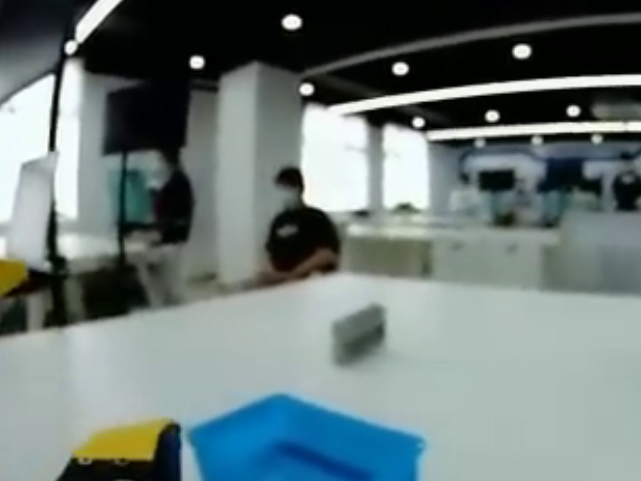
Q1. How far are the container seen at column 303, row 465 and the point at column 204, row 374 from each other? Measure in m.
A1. 0.28 m.

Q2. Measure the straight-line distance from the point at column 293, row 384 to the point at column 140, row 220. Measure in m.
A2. 1.55 m.

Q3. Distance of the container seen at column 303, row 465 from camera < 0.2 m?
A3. No.

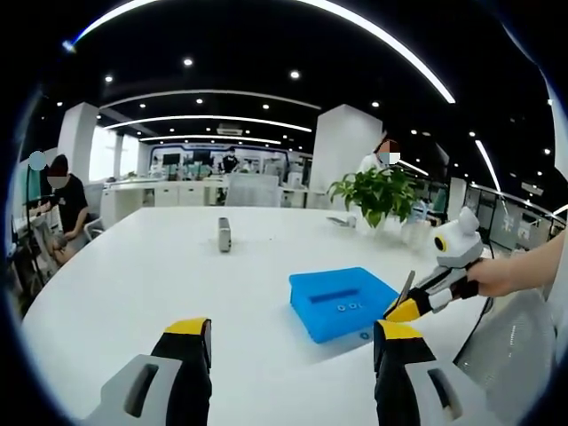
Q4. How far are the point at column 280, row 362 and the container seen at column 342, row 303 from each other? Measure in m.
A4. 0.18 m.

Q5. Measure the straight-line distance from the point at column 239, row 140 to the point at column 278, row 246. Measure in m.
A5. 4.99 m.

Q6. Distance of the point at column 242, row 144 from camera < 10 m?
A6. Yes.

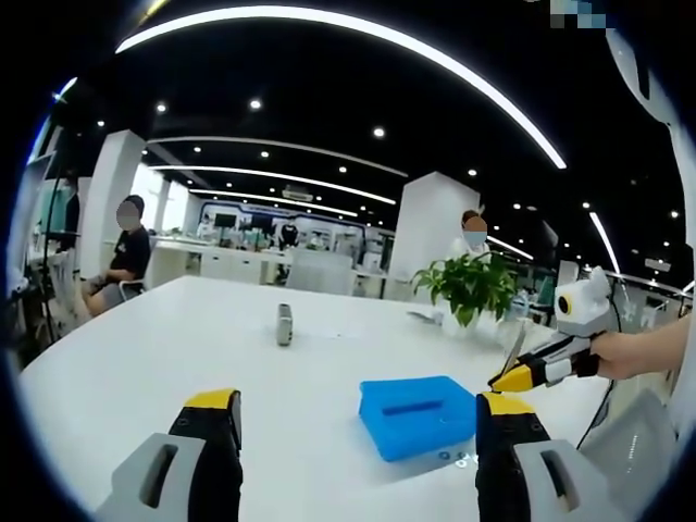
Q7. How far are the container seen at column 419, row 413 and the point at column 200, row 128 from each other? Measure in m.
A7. 4.27 m.

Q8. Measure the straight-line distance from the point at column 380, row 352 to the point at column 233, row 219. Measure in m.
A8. 5.27 m.

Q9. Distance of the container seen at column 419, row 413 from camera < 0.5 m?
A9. Yes.

